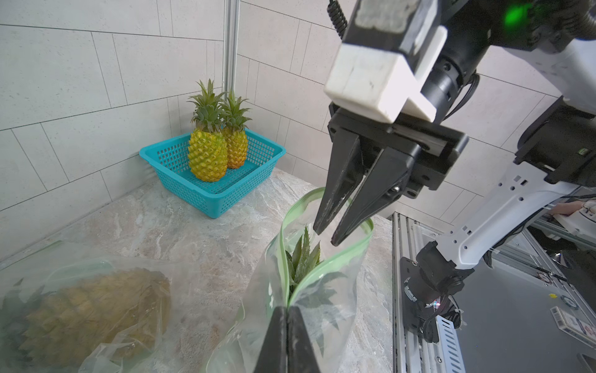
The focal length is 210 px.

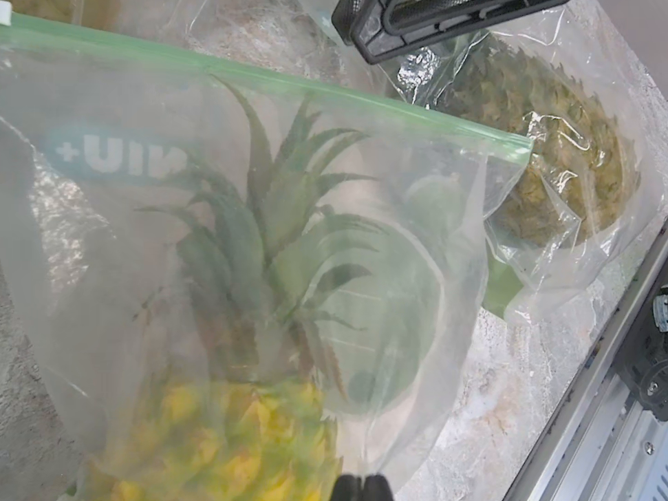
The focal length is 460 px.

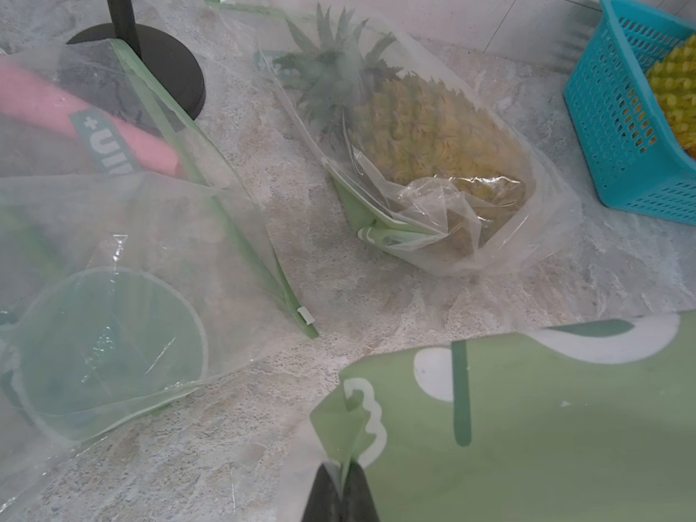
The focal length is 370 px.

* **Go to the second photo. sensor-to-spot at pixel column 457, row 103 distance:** 32.0 cm
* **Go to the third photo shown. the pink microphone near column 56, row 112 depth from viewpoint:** 26.2 cm
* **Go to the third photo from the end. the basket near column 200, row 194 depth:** 45.7 cm
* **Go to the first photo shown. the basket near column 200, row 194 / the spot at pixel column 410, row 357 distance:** 52.0 cm
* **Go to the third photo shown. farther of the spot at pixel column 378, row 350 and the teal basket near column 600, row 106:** the teal basket near column 600, row 106
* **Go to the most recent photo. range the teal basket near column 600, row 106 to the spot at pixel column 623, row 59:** 5.7 cm
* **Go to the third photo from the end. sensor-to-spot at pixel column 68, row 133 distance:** 40.3 cm
